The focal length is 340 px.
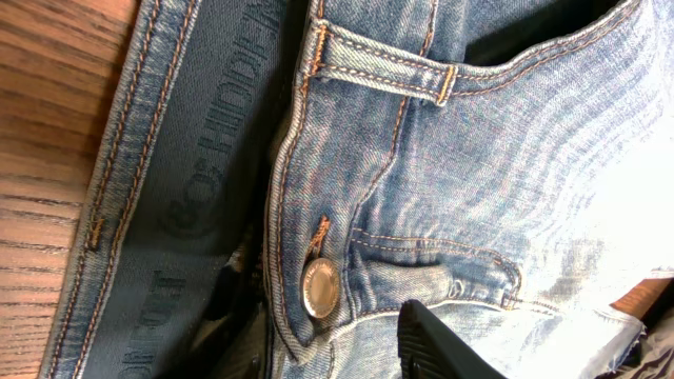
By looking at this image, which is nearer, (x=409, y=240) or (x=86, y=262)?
(x=86, y=262)

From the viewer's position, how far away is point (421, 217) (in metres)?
0.152

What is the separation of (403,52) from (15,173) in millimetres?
108

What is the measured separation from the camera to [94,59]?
0.248 ft

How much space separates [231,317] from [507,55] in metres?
0.147

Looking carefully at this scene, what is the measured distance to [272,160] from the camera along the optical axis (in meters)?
0.105

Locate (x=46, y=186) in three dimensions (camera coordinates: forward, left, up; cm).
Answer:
(8.2, 7.0, 0.1)

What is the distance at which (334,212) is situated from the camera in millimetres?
123

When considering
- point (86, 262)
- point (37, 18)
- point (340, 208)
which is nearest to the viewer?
point (37, 18)

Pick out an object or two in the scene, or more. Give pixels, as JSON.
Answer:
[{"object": "brass button", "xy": [319, 288]}]

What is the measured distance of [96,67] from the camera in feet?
0.251

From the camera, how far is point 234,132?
9.6 cm

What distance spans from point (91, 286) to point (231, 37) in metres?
0.076

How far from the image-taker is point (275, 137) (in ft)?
0.340

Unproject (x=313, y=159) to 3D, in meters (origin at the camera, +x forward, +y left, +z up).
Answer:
(0.109, 0.008, 0.010)

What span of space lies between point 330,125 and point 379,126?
2.0 centimetres

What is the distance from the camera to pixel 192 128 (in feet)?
0.293

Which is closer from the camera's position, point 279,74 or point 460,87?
point 279,74
